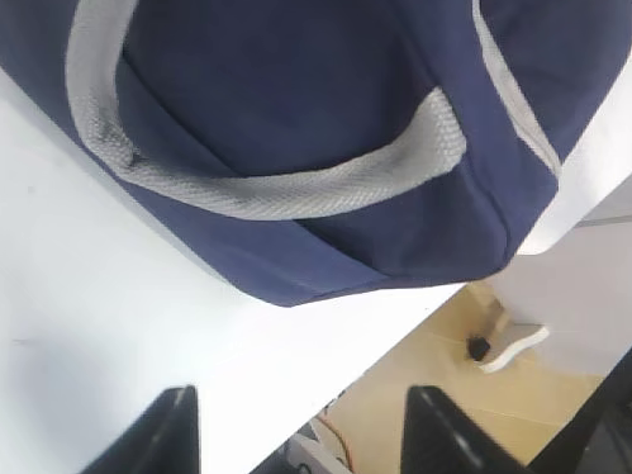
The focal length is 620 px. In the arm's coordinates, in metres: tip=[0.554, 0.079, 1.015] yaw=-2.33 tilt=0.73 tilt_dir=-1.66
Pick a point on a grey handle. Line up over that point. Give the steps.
Grey handle: at (266, 186)
Where the gripper would land: (27, 352)
Gap right in the image: about 0.031 m
Gap up in the image: about 0.061 m
Image right, in the arm's axes = (cos(yaw), sin(yaw)) = (cos(-2.33), sin(-2.33)) = (-0.688, -0.725)
Image up, in the arm's axes = (-sin(yaw), cos(yaw)) = (0.725, -0.688)
Move = gap right * image right + gap up * image up = 0.031 * (-0.688, -0.725) + 0.061 * (0.725, -0.688) = (0.023, -0.064) m
Target = tip + move = (0.554, 0.079) + (0.023, -0.064) = (0.577, 0.015) m
Length of the move = sqrt(0.023^2 + (-0.064)^2) = 0.068 m
Lined up to begin with (within 0.02 m)? 0.068 >= 0.02, so no
